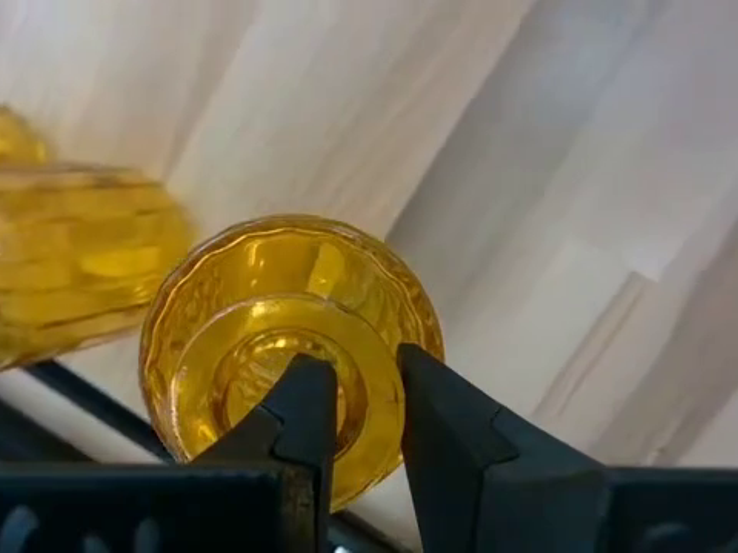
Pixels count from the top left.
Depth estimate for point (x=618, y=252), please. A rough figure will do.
233mm
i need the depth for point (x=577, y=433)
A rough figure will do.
243mm
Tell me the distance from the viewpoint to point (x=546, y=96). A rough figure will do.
228mm
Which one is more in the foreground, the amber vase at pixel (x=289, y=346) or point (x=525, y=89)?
the amber vase at pixel (x=289, y=346)
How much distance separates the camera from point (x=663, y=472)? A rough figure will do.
38mm
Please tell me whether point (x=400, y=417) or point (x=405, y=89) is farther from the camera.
point (x=405, y=89)
